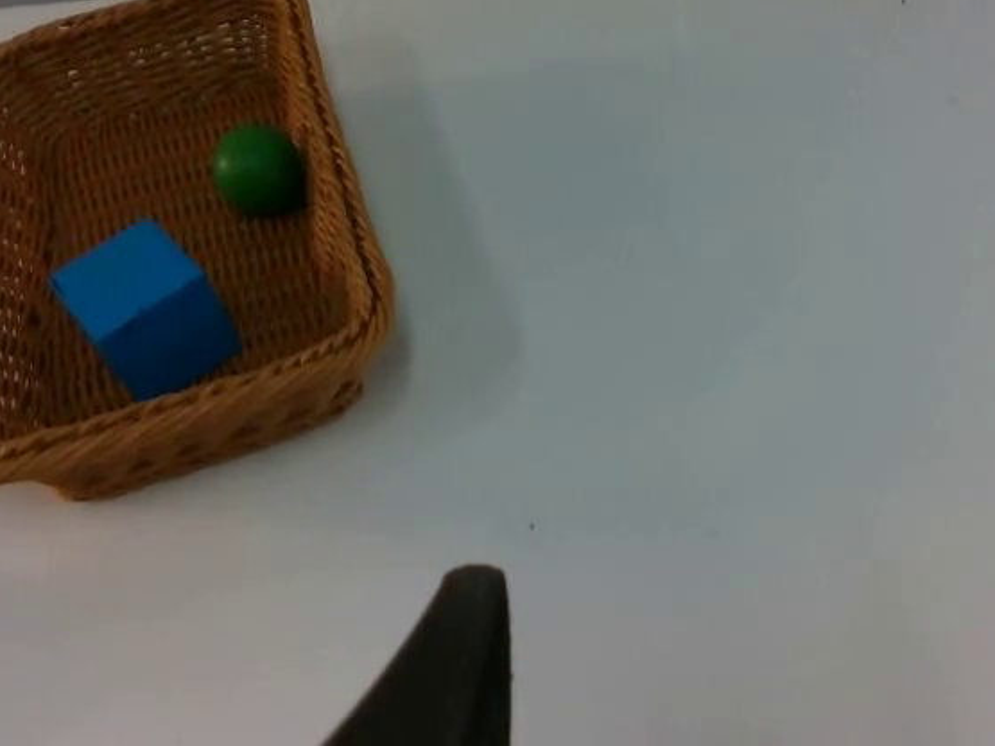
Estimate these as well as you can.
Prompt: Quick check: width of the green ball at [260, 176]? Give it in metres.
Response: 0.04

